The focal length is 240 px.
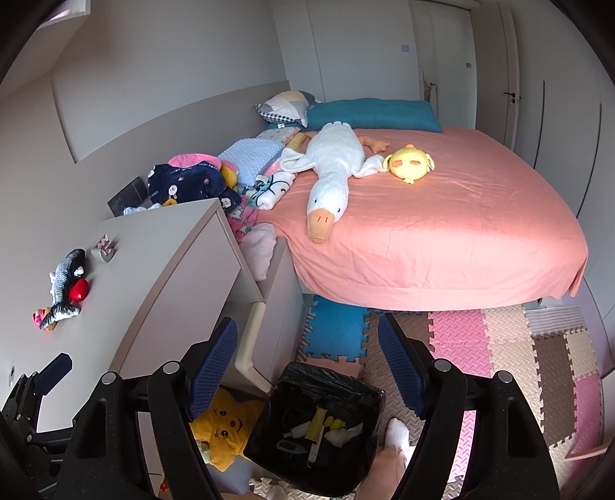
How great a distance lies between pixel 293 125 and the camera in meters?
1.618

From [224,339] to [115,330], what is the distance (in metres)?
0.253

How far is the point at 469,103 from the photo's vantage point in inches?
102.81

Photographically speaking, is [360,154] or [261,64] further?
[261,64]

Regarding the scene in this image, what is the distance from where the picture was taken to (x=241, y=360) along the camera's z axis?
1.672ft

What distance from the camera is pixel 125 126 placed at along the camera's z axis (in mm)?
548

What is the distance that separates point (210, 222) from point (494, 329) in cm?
117.2

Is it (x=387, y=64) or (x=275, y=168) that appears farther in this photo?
(x=387, y=64)

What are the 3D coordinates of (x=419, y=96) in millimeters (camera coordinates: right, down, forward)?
(1327, -1930, 2089)

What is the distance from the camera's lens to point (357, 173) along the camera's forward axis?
0.944 meters

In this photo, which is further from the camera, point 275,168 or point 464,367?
point 275,168

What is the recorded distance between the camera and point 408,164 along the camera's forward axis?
0.872m

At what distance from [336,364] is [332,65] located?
2854mm

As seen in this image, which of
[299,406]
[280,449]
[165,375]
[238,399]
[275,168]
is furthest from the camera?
[275,168]

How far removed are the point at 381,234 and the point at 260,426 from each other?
721mm

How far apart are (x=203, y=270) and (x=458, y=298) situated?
36.94 inches

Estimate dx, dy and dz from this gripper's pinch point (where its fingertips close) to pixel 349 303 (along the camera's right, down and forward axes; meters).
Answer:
(0.175, 0.151, 0.847)

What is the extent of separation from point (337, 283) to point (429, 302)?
407 millimetres

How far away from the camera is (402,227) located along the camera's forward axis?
2.392 feet

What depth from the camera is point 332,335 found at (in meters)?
0.983

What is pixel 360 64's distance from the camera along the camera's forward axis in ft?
6.401

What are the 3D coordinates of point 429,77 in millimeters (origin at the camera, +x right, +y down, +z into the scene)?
(1960, -2924, 2564)

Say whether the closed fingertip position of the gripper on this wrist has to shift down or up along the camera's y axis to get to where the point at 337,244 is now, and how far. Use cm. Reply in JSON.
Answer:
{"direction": "up", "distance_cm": 8.6}

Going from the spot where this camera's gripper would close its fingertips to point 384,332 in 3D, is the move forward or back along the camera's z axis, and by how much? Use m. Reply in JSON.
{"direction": "back", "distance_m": 0.024}

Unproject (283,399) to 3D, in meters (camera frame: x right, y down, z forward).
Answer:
(-0.079, 0.463, 0.677)

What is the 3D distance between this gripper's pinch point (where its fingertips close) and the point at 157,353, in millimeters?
270

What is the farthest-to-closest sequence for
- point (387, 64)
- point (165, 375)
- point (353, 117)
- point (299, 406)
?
1. point (387, 64)
2. point (353, 117)
3. point (299, 406)
4. point (165, 375)
